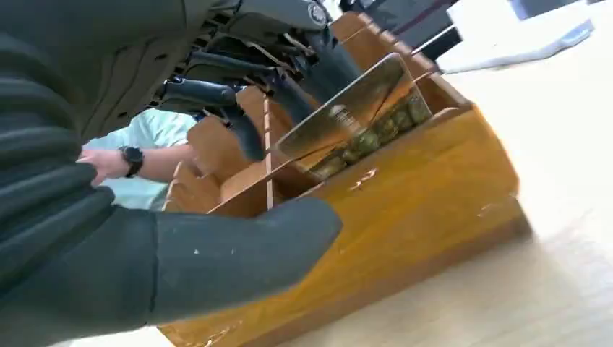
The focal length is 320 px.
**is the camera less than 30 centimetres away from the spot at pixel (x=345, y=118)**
Yep.

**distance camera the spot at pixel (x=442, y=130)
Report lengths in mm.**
122 millimetres.

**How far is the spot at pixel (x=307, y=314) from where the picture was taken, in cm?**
16.5 centimetres.

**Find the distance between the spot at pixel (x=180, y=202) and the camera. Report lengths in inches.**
9.9 inches.

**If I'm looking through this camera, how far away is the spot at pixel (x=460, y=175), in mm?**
130 millimetres.

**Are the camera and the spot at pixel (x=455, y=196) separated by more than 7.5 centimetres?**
Yep.

